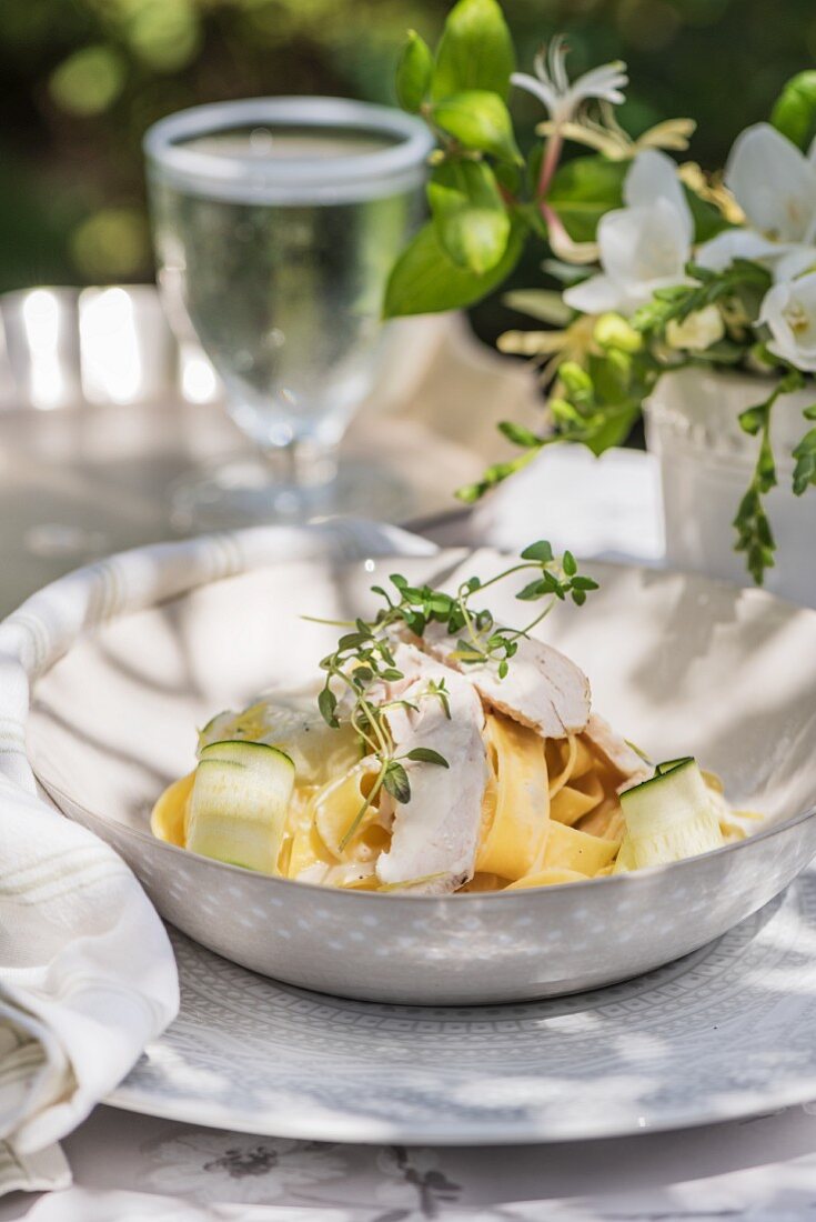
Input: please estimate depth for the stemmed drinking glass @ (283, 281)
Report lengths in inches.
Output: 32.5 inches
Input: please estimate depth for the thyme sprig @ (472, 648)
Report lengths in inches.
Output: 22.2 inches
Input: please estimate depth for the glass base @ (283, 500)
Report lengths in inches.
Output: 34.7 inches
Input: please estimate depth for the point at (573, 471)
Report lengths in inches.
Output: 36.4 inches
